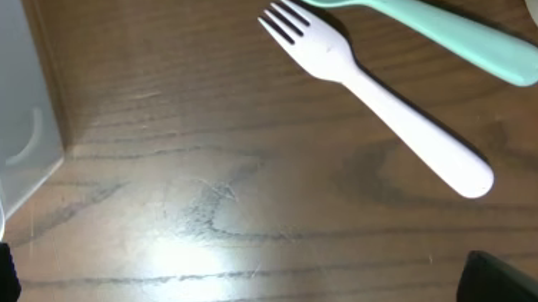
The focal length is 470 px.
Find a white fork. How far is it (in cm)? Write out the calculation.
Pixel: (315, 45)
Endpoints: (273, 9), (485, 191)
Apparent size = √((485 - 273)² + (191 - 9)²) = 279 px
Actual size ≈ 15.6 cm
Distance from the camera = focal length × actual size / apparent size = 470 × 15.6 / 279 = 26.3 cm
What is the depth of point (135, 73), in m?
0.259
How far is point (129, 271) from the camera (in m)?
0.281
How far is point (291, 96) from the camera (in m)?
0.258
